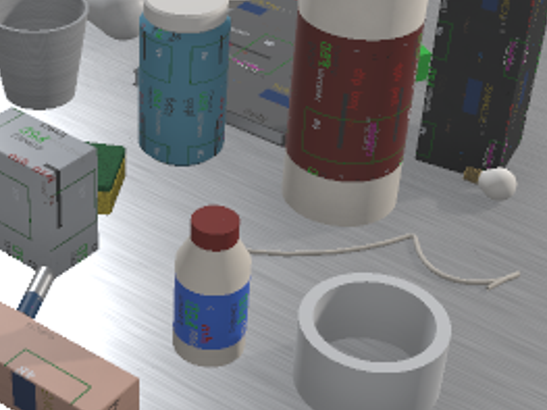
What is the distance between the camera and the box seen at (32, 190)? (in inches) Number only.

33.3

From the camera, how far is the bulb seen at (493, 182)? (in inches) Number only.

38.6

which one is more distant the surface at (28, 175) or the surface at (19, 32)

surface at (19, 32)

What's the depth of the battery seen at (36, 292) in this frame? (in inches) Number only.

33.4

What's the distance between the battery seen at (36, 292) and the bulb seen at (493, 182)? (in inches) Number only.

14.1

